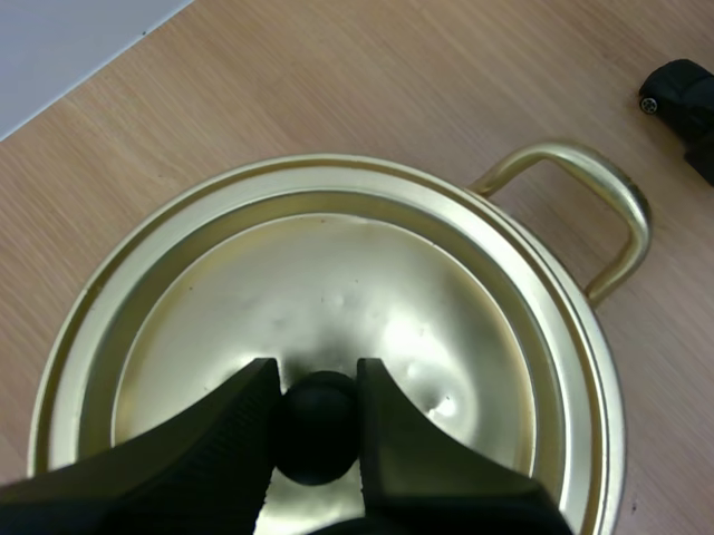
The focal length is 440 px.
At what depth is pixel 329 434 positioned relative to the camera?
0.375 feet

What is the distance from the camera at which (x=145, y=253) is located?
143mm

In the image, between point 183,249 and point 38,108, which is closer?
point 183,249

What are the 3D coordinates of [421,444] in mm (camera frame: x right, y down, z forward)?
(9, 29, 71)

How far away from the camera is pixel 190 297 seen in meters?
0.15

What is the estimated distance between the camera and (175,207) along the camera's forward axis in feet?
0.48

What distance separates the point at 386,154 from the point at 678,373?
17.6 centimetres

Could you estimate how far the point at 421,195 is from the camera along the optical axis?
146 millimetres

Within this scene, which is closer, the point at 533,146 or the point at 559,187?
the point at 533,146

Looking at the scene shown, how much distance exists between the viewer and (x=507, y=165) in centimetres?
14.2

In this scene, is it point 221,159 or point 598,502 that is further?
point 221,159

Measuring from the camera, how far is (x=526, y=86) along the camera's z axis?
9.14 inches

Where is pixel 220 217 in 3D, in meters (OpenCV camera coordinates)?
(-0.049, -0.017, 0.148)

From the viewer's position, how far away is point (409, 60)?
0.779 feet

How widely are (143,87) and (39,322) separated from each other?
13.7cm

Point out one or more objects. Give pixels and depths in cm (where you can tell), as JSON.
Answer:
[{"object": "lid", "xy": [335, 279]}, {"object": "pot", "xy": [609, 213]}, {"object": "round black knob", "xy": [317, 436], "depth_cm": 11.4}]

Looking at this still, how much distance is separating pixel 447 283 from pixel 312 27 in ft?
0.59

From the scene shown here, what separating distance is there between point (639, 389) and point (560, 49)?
0.595 feet
